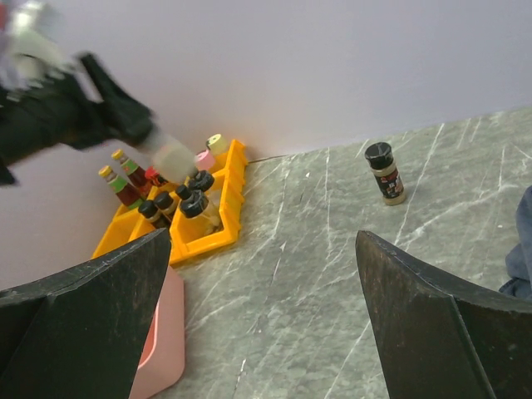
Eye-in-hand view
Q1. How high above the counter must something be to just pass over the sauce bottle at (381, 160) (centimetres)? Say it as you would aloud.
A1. eleven centimetres

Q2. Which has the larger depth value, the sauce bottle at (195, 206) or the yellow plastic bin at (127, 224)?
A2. the yellow plastic bin

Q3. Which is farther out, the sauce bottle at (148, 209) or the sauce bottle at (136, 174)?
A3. the sauce bottle at (136, 174)

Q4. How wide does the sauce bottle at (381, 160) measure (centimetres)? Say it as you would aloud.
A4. four centimetres

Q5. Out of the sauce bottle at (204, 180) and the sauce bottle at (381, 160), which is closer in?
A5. the sauce bottle at (381, 160)

